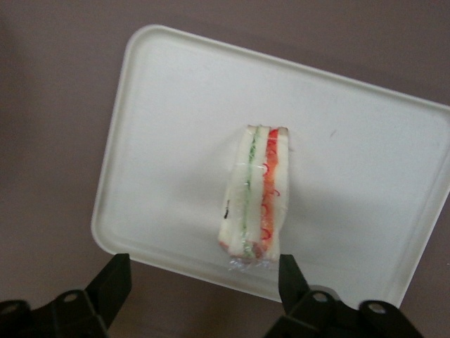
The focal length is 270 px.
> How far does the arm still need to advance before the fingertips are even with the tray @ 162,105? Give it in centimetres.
16.2 centimetres
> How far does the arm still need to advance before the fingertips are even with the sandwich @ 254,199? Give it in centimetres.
11.0 centimetres
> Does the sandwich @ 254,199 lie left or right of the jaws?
Right
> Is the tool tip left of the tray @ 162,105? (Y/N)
N
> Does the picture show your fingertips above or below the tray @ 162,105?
Below
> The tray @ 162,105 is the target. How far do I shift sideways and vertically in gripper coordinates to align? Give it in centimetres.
Left by 5.9 centimetres, up by 10.2 centimetres
